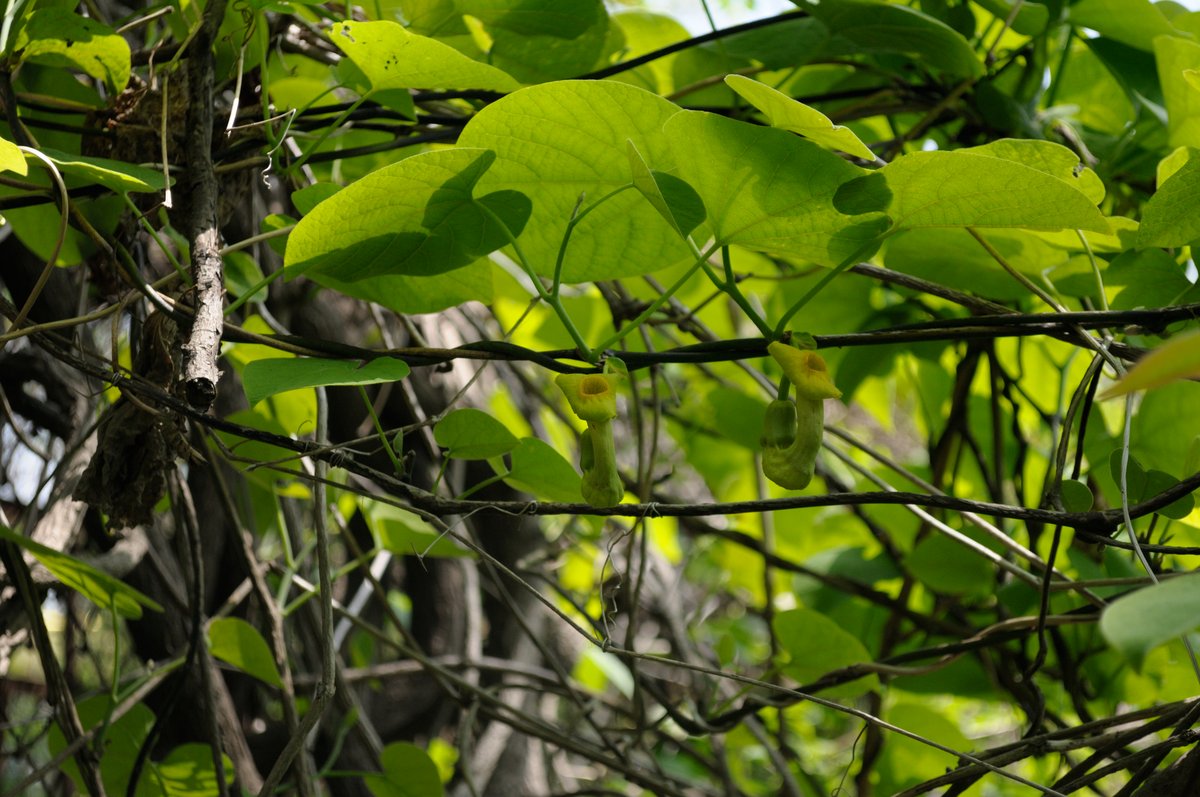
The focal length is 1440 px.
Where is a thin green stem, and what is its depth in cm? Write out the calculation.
Location: (540, 287)
Endpoints: (481, 203), (594, 361)
Size in pixels = sqrt((594 - 481)**2 + (361 - 203)**2) = 194 px
Real size ~ 4.7 cm
Distance = focal length * real size / size in pixels = 1440 * 4.7 / 194 = 34.9 cm
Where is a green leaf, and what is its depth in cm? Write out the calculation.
Location: (970, 195)
Endpoints: (842, 187), (1102, 214)
Size in pixels = sqrt((1102 - 842)**2 + (214 - 187)**2) = 261 px
Real size ~ 5.9 cm
Distance = focal length * real size / size in pixels = 1440 * 5.9 / 261 = 32.6 cm
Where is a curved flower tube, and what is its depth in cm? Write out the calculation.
Location: (796, 418)
Endpoints: (786, 487), (805, 351)
Size in pixels = sqrt((805 - 786)**2 + (487 - 351)**2) = 137 px
Real size ~ 3.3 cm
Distance = focal length * real size / size in pixels = 1440 * 3.3 / 137 = 34.7 cm
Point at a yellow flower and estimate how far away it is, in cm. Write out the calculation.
Location: (804, 371)
Endpoints: (772, 342), (839, 397)
Size in pixels = sqrt((839 - 772)**2 + (397 - 342)**2) = 87 px
Real size ~ 2.0 cm
Distance = focal length * real size / size in pixels = 1440 * 2.0 / 87 = 33.1 cm
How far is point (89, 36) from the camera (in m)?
0.402
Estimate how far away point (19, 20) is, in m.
0.392
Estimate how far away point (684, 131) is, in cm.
33.2
